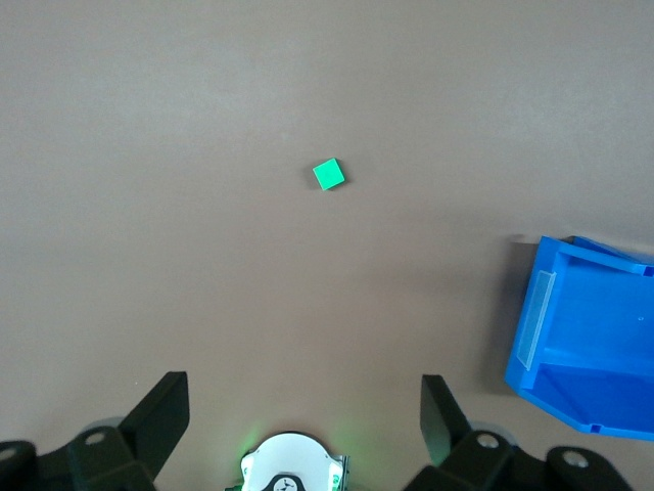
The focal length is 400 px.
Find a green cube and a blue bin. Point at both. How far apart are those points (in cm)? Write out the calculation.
Green cube: at (328, 173), depth ~ 56.2 cm
Blue bin: at (582, 355), depth ~ 63.3 cm
Offset in the image plane ~ 49.6 cm
Depth offset = 63.3 - 56.2 = 7.1 cm
Straight-line distance = sqrt(offset in the image plane**2 + depth offset**2) = sqrt(49.6**2 + 7.1**2) = 50.1 cm
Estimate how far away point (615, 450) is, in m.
0.674
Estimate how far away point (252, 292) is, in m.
0.644
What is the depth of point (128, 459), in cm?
9.1
